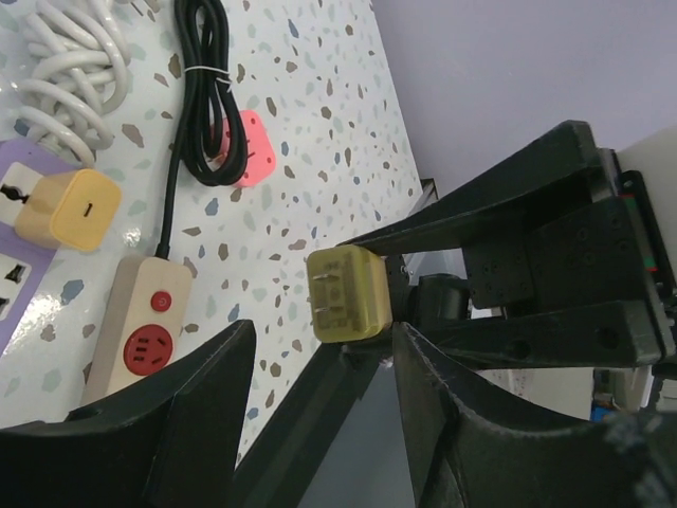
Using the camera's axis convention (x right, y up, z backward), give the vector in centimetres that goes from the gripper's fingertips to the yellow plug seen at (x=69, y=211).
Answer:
(-13.6, 4.9, -6.5)
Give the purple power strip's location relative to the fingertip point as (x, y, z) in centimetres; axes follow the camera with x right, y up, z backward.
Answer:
(-17.5, 8.4, -7.8)
